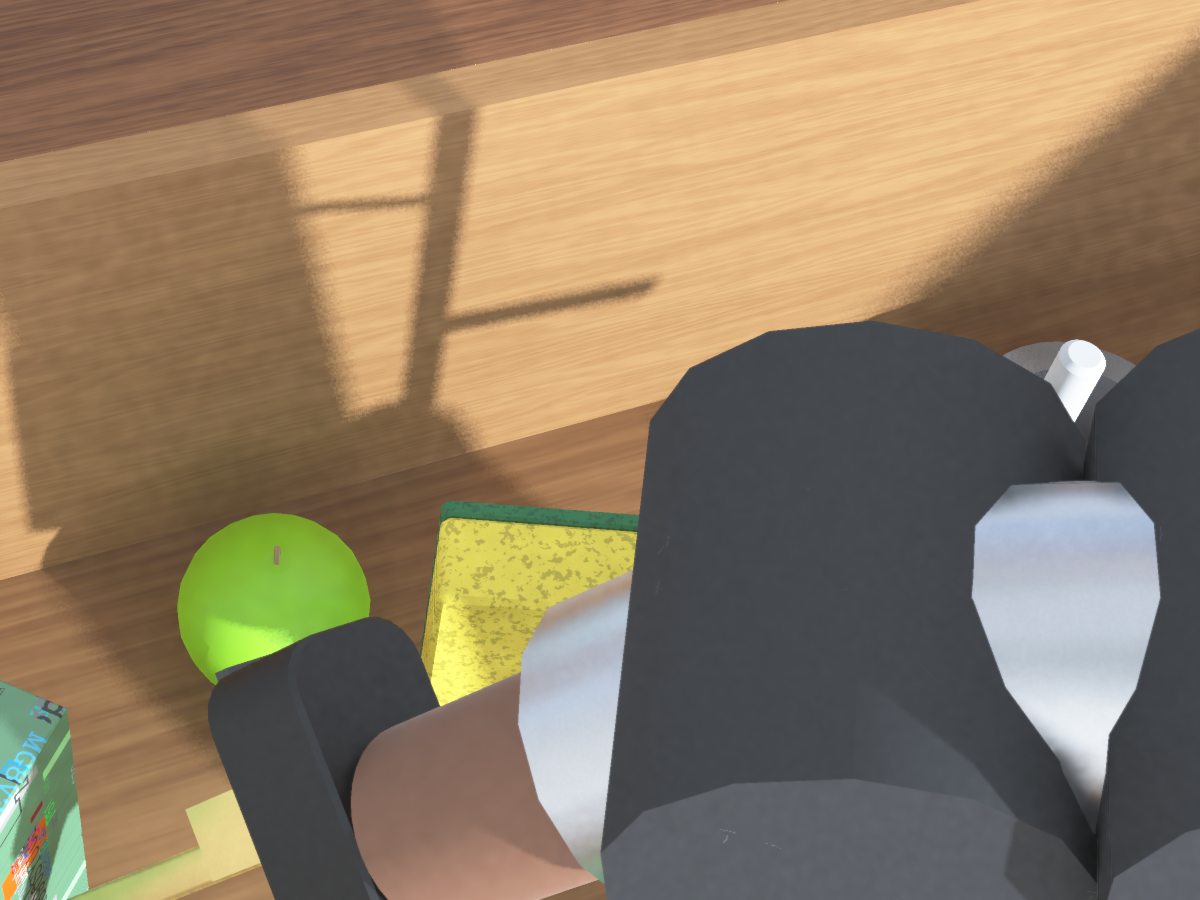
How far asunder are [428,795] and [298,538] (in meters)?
0.31

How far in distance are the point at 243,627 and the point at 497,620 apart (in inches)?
7.24

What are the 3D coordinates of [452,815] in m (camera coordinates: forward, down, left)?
(0.538, 0.093, 0.037)

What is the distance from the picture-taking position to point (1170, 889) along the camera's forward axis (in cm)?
41.9

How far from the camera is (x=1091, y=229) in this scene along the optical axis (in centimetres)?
102.8

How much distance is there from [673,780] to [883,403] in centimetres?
9.9

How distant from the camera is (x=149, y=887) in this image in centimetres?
63.6

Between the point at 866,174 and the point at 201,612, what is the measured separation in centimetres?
33.3

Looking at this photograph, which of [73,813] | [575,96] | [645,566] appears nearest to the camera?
[645,566]

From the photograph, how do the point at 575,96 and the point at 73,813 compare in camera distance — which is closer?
the point at 73,813

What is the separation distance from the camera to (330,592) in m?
0.83

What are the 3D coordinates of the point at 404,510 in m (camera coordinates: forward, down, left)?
(0.936, 0.027, 0.086)

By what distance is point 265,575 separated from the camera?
825mm

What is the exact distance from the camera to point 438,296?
33.47 inches

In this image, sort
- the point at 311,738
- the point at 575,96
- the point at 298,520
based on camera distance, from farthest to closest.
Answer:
1. the point at 298,520
2. the point at 575,96
3. the point at 311,738

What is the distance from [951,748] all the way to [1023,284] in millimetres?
649

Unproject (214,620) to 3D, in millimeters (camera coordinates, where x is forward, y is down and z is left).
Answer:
(824, 66, 150)

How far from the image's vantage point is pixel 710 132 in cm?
83.6

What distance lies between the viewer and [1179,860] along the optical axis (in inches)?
16.10

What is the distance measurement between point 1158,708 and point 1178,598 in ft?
0.08

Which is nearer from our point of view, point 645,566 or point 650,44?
point 645,566

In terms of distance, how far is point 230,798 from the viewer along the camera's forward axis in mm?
608

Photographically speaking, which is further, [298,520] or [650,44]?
[298,520]
